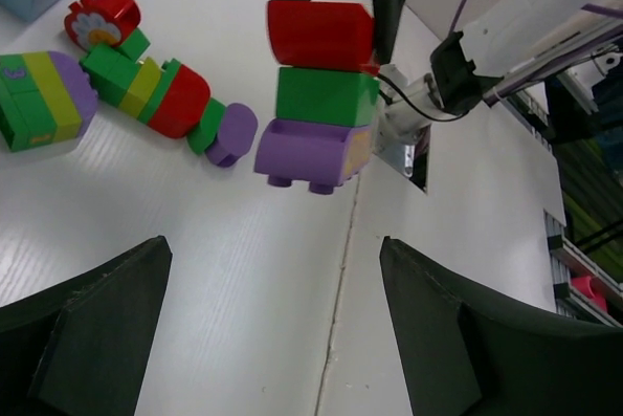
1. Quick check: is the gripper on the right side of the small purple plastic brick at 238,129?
yes
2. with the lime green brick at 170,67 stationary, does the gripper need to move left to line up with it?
yes
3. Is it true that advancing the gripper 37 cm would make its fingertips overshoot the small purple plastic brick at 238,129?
yes
